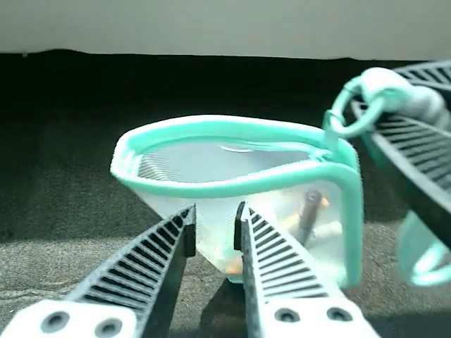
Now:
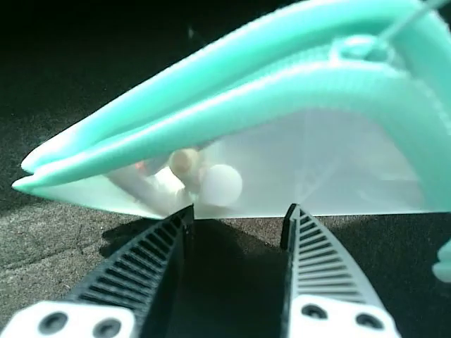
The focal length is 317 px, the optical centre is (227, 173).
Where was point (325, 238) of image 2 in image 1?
on the gripper
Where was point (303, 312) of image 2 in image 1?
on the gripper
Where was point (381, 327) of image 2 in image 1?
on the gripper
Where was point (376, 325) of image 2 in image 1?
on the gripper
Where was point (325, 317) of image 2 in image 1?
on the gripper
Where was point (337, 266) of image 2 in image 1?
on the gripper
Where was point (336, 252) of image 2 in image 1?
on the gripper
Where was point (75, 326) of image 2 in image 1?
on the gripper
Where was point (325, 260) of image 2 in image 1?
on the gripper
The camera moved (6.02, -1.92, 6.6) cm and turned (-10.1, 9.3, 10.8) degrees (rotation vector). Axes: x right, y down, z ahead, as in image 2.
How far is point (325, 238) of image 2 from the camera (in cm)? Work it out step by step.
Match in image 1: it moves with the camera, so can't triangulate
Depth by eye ≈ 10.9 cm
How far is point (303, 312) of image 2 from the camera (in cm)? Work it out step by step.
Match in image 1: it moves with the camera, so can't triangulate
Depth by eye ≈ 7.7 cm
